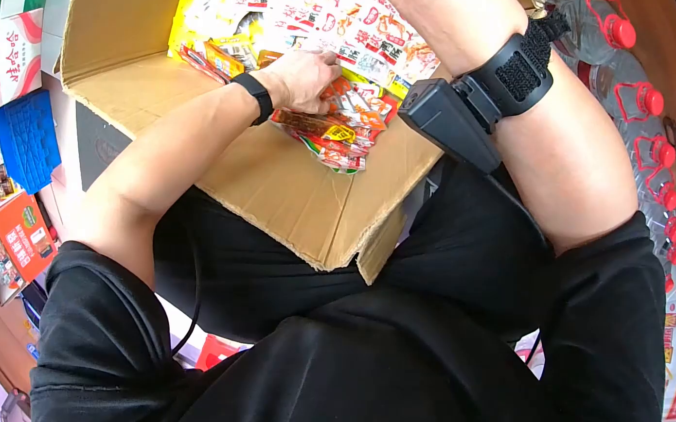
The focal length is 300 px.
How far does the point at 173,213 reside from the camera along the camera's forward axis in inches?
14.68

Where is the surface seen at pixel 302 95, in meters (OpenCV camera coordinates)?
(-0.049, -0.161, 0.392)

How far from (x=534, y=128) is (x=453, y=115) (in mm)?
54

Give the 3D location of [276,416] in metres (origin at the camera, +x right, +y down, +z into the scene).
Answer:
(-0.038, 0.142, 0.165)

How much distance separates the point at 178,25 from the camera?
0.47 meters

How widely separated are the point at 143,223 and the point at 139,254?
29 millimetres

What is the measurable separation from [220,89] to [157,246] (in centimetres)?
23.8

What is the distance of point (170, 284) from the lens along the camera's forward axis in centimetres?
36.2

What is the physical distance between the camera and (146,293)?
18.1 centimetres

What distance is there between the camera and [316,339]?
0.24m

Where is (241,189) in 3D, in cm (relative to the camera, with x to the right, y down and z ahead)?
(-12.7, -2.7, 37.7)

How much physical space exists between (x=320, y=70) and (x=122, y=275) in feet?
1.19

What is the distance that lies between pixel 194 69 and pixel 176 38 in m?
0.09

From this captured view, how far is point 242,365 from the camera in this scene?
22.7 centimetres

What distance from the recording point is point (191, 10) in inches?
15.91

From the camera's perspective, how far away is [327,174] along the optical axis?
52.7cm

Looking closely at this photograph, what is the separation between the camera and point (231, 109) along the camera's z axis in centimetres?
29.7
